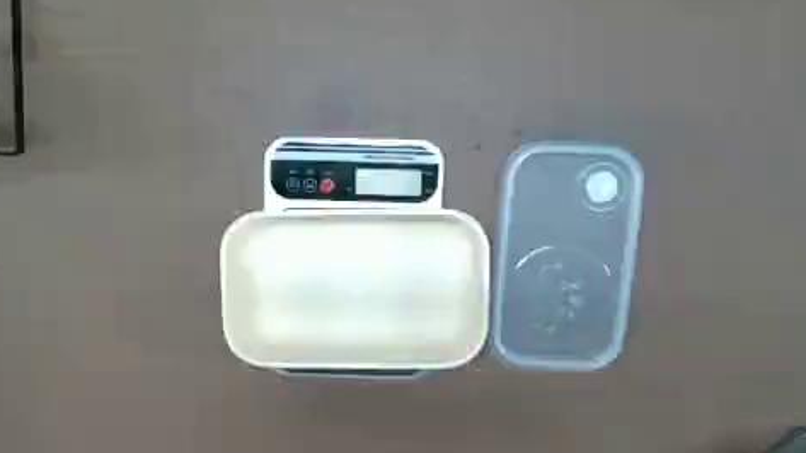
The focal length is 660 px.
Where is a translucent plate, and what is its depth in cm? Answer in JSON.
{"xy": [569, 254], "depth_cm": 56.1}
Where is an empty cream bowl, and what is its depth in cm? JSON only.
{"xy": [355, 290], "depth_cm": 54.3}
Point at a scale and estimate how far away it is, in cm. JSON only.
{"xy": [355, 174], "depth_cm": 54.9}
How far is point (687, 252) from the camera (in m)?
0.553
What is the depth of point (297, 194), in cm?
55.5
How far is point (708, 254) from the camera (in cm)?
55.2
